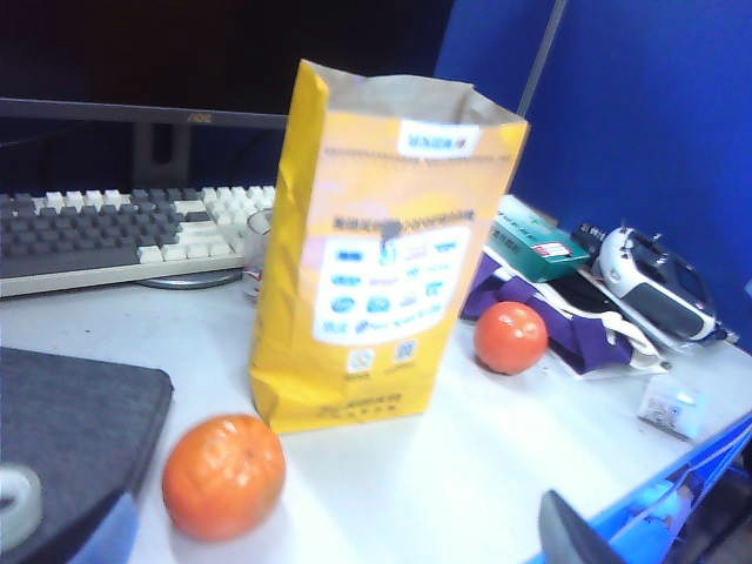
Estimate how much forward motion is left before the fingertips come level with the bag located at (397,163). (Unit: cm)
about 25 centimetres
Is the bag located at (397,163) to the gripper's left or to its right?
right
